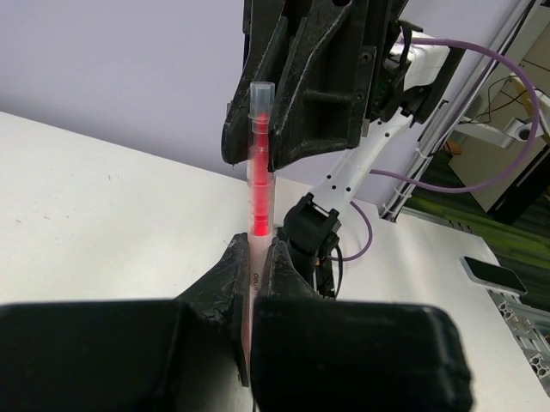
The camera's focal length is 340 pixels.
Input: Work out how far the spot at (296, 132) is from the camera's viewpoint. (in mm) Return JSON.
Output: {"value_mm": 133}
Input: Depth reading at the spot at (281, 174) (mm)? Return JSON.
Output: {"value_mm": 852}
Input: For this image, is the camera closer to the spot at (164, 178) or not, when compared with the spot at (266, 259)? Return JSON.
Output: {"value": false}
